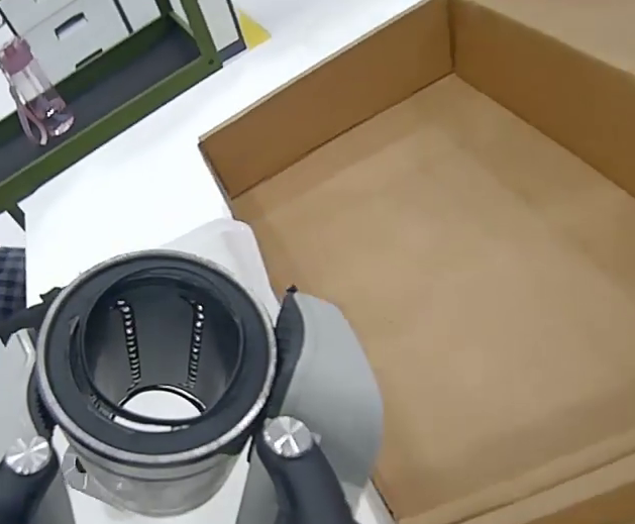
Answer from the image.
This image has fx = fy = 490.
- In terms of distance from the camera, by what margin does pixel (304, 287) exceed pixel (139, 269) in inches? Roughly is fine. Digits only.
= 9
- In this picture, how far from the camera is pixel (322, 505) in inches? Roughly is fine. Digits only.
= 3
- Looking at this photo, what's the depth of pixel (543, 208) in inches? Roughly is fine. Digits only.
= 13
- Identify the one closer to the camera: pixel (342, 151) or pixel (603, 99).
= pixel (603, 99)
